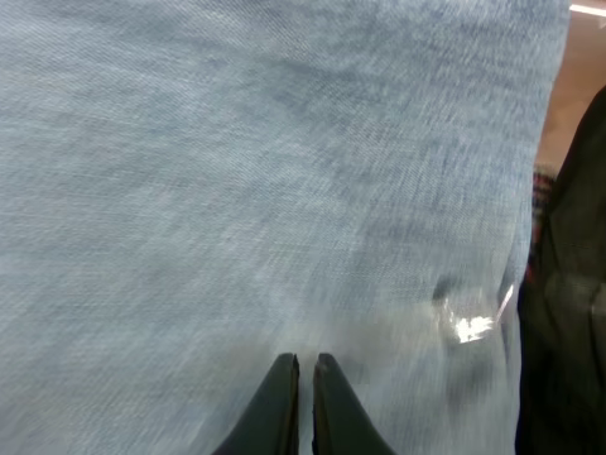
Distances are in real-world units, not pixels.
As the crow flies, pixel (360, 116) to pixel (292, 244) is 4.7 cm.
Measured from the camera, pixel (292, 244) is 12.8 cm away.
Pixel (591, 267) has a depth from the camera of 15.5 cm.
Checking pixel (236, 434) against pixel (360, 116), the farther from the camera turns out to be pixel (360, 116).
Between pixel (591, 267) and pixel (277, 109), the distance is 13.3 cm.
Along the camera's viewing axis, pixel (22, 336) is 11.8 cm out.
